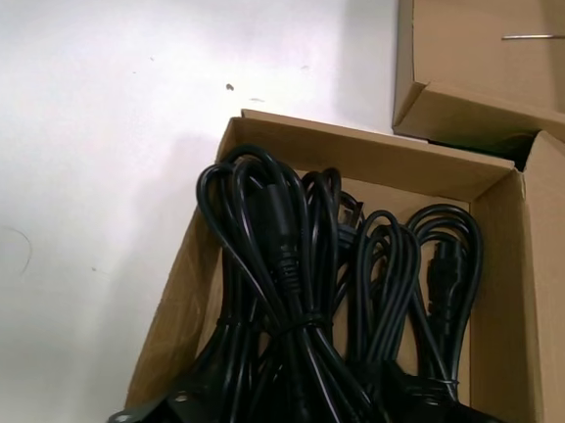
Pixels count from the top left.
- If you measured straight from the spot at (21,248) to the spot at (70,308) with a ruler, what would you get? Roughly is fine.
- 5 centimetres
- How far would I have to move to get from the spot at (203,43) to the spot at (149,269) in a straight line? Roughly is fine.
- 20 centimetres
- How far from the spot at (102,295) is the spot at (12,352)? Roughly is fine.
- 6 centimetres
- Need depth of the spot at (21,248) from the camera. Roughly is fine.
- 25 centimetres
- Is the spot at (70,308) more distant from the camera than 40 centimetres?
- no
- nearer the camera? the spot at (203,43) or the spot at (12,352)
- the spot at (12,352)
